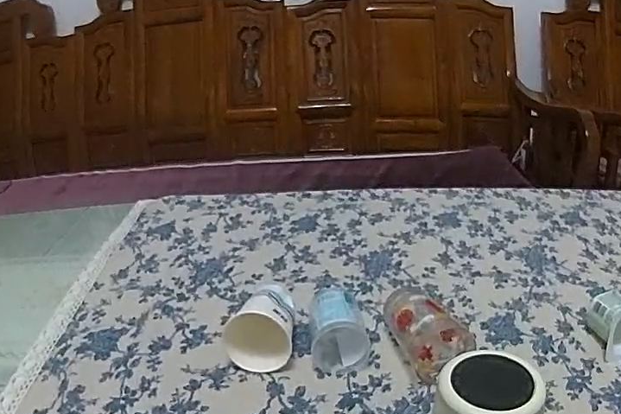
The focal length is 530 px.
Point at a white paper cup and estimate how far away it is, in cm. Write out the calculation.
Position in the image: (258, 335)
Edges: (225, 325), (293, 330)
Apparent span = √((293 - 225)² + (330 - 325)²) = 68 px
True span ≈ 6.8 cm
Depth = focal length · true span / apparent span = 530 · 6.8 / 68 = 53.0 cm
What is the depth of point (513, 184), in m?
1.30
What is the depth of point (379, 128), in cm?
154.9
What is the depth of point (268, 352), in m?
0.53
